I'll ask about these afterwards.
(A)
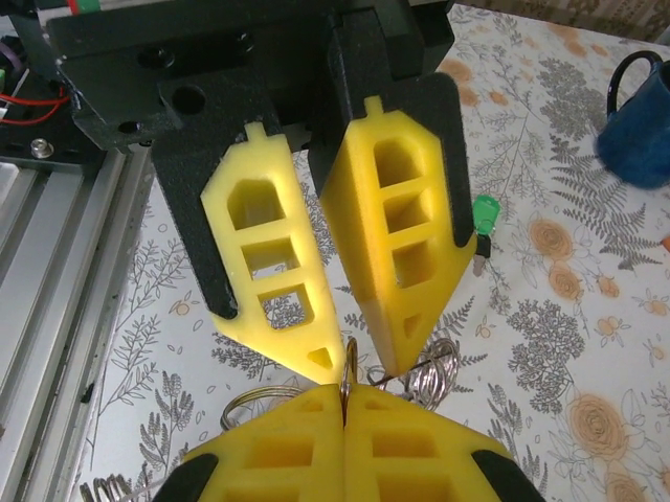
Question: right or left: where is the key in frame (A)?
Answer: right

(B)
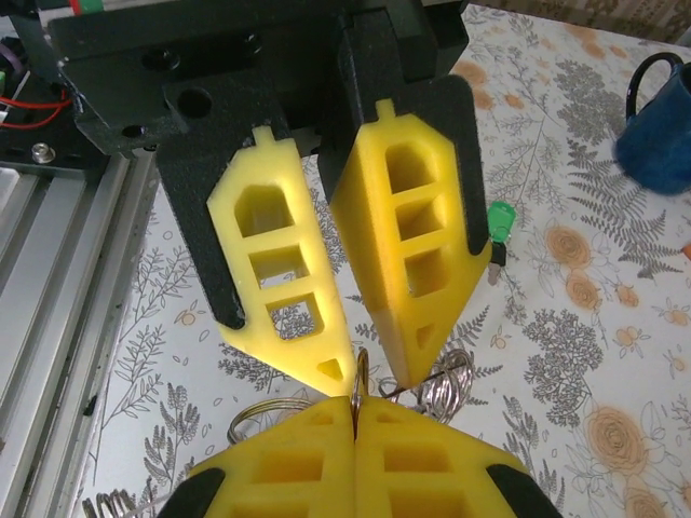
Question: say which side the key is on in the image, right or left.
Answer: right

